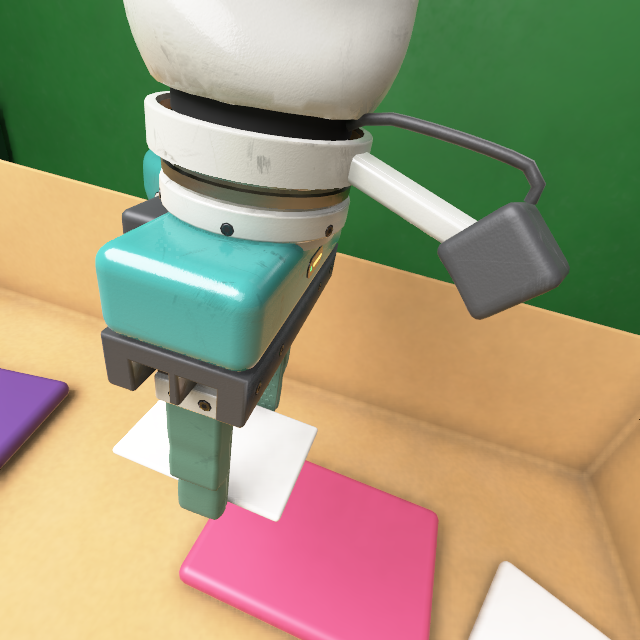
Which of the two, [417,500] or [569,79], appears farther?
[569,79]

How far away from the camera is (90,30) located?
5.721 ft

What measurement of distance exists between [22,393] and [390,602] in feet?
1.196

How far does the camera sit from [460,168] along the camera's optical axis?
165.8cm

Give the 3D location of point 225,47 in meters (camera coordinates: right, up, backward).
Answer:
(-0.021, 0.061, -0.090)

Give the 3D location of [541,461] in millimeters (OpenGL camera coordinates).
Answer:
(243, -155, -444)

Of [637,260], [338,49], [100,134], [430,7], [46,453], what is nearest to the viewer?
[338,49]

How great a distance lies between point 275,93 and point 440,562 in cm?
36.6

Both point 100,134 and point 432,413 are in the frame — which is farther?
point 100,134

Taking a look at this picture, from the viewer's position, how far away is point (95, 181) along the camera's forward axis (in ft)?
6.962

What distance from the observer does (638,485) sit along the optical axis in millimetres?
365

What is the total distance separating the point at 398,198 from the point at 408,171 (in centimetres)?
174.4

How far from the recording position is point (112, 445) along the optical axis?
0.370m

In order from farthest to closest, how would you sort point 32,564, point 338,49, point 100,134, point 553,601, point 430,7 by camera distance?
point 100,134 > point 430,7 > point 553,601 > point 32,564 > point 338,49

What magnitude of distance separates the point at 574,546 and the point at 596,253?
5.532 ft

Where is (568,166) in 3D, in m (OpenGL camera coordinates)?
(0.957, 0.591, -1.560)

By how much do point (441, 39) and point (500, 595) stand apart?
1703mm

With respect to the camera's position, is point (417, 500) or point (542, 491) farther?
point (542, 491)

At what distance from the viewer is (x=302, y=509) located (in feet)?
1.096

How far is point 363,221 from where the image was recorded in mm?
1873

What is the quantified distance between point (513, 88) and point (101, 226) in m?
1.592

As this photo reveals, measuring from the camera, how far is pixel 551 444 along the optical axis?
431mm

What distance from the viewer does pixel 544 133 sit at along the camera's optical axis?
1526 mm
